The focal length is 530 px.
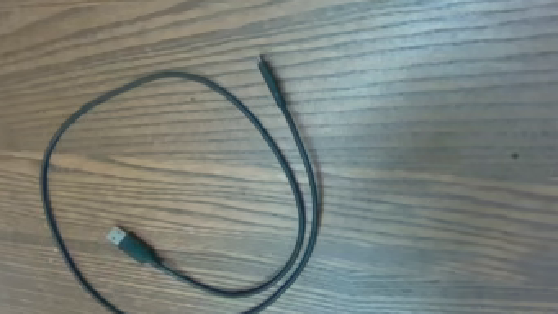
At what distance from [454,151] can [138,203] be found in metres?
0.238

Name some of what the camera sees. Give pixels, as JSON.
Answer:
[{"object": "looped cable", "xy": [315, 215]}]

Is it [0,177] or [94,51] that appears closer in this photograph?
[94,51]

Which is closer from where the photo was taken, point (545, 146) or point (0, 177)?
point (545, 146)

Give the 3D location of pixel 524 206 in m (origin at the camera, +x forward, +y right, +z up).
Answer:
(0.348, 0.155, -0.032)

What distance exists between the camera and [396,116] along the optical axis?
361 mm

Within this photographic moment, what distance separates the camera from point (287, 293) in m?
0.396

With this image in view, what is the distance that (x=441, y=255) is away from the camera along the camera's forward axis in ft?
1.198

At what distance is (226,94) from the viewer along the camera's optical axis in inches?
15.27

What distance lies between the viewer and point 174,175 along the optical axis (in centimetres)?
40.7

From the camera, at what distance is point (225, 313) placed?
411mm

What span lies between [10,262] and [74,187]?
0.335ft

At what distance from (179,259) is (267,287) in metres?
0.074

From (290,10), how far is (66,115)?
0.203 metres

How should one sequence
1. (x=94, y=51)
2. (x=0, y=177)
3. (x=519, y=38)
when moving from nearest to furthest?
(x=519, y=38), (x=94, y=51), (x=0, y=177)

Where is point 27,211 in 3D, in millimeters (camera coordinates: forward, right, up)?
(448, -220, -48)

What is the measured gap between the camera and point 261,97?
38.3 cm

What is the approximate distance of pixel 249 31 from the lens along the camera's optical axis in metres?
0.379
